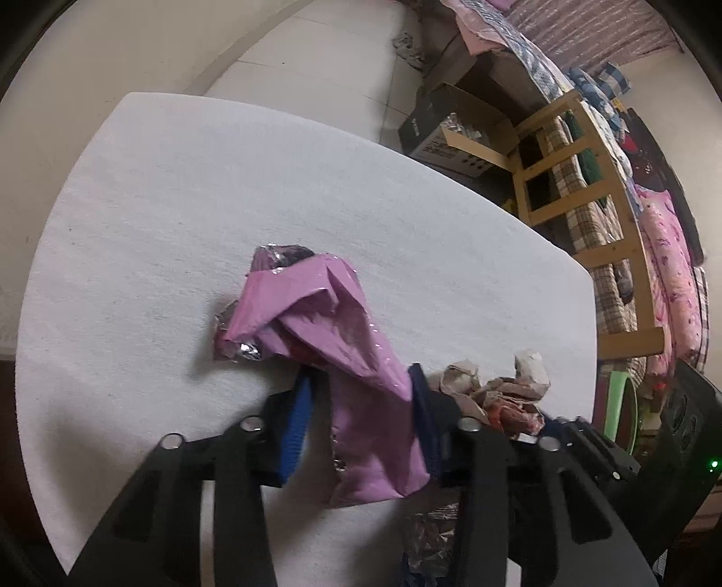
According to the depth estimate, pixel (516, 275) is 197 millimetres from the camera.
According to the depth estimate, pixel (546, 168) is 585 millimetres from the camera.
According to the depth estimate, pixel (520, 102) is 618 millimetres from the camera.
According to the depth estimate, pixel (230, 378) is 108 millimetres from the camera.
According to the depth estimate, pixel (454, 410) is 84 millimetres from the camera.
